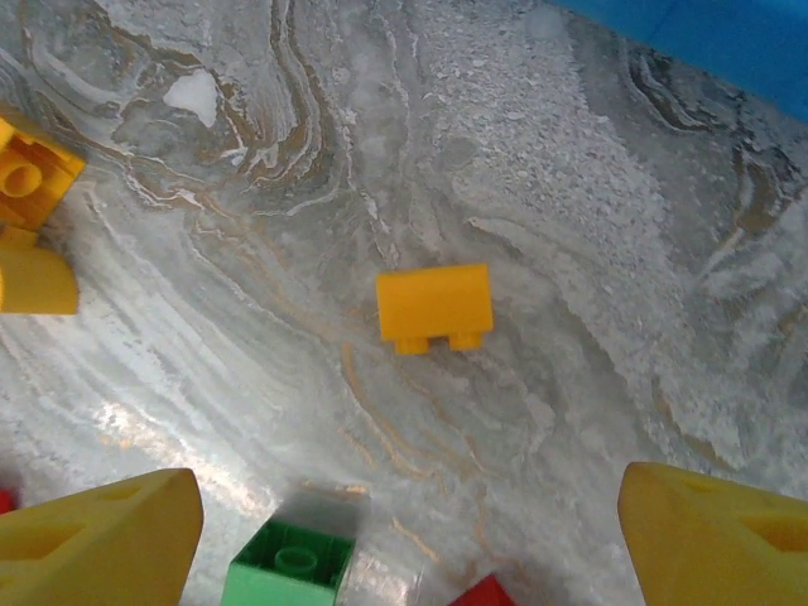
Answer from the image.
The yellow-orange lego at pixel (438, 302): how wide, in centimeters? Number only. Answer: 1.9
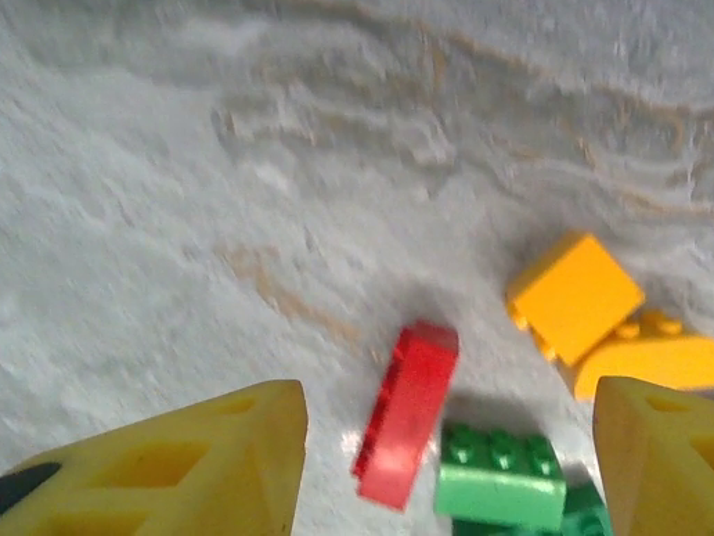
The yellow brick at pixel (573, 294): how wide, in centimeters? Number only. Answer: 3.9
